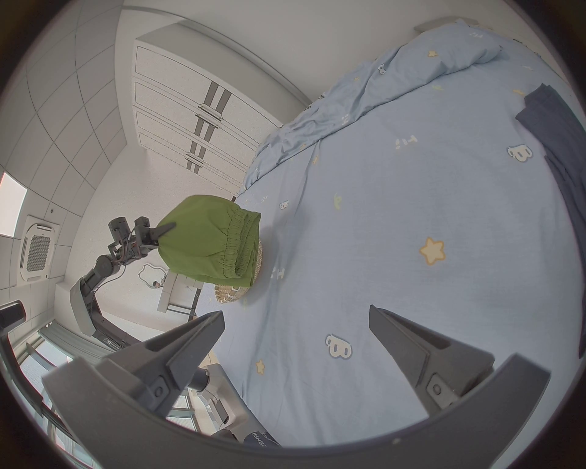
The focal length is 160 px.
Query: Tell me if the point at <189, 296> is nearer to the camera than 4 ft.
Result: No
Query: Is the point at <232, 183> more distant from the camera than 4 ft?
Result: Yes
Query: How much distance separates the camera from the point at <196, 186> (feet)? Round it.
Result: The distance from the camera to the point at <196, 186> is 7 ft.
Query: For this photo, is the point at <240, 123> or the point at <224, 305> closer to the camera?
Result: In the depth comparison of the point at <240, 123> and the point at <224, 305>, the closer one is the point at <224, 305>.
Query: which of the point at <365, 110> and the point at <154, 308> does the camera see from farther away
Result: Seen from the camera, of the point at <365, 110> and the point at <154, 308> the further one is the point at <154, 308>.
